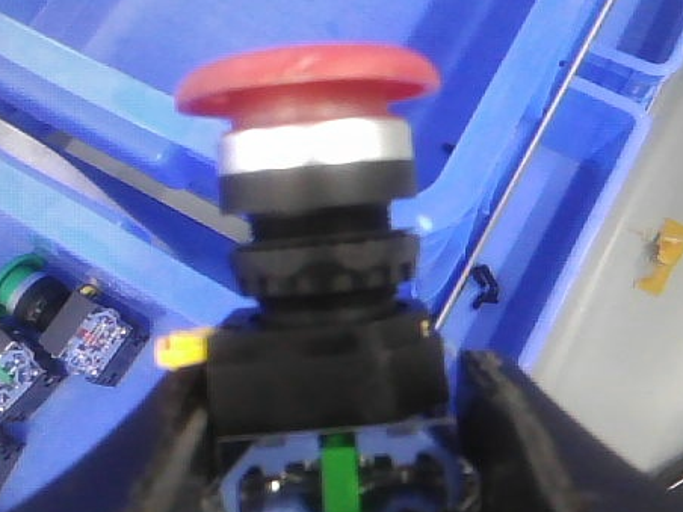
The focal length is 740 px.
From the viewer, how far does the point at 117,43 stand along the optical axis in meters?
0.454

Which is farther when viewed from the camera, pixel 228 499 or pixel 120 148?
pixel 120 148

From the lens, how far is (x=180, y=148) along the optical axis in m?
0.269

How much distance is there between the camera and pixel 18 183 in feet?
0.846

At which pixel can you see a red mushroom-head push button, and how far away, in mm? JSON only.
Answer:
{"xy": [309, 77], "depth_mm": 93}

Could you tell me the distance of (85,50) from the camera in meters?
0.454

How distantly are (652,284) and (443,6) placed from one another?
2.779 feet

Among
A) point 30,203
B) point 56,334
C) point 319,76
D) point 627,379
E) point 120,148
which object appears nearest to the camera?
point 319,76

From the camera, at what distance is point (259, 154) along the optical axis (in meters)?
0.098

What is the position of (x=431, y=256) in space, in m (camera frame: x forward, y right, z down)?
(0.271, 0.033, 0.000)

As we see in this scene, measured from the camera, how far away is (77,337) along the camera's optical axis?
1.219 ft

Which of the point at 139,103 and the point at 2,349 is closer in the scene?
the point at 139,103

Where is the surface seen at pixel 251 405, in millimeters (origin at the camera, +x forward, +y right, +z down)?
(101, -12, 20)

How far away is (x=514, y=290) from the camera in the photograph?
3.083ft

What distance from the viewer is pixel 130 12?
1.510 feet

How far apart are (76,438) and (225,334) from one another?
0.319m

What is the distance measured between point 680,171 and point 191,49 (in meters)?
0.993

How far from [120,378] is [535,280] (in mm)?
614
